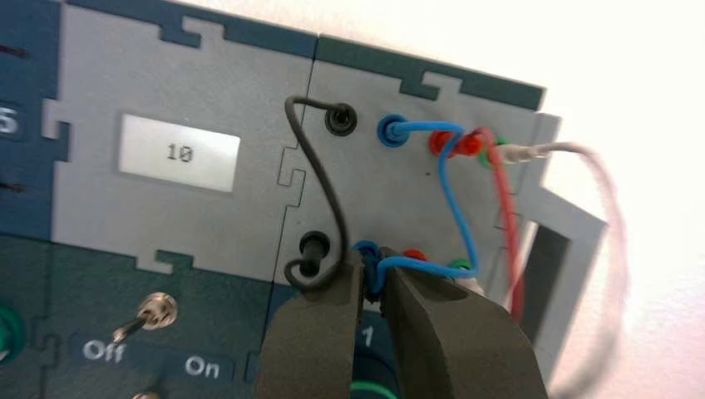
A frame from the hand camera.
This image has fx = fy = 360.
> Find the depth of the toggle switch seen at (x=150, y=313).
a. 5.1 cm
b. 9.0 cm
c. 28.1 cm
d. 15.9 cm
d.
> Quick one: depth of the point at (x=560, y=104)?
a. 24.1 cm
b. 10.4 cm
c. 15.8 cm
a.
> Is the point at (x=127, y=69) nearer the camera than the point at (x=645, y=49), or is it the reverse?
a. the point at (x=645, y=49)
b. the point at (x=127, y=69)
b.
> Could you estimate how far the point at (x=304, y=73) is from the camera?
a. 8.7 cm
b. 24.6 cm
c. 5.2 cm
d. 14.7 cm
d.
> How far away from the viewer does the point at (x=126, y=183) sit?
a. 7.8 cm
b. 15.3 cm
b.
